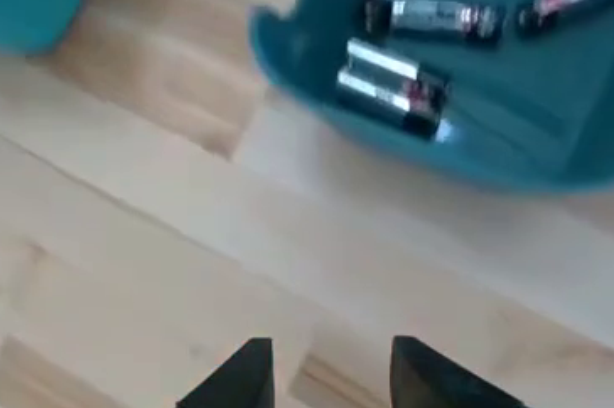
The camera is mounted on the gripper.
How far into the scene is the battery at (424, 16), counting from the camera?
The depth is 24.6cm.
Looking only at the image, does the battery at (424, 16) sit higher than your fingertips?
Yes.
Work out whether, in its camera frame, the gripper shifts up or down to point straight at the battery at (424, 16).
Up in the wrist-cam view.
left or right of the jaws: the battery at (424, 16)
Right, judging by the image.
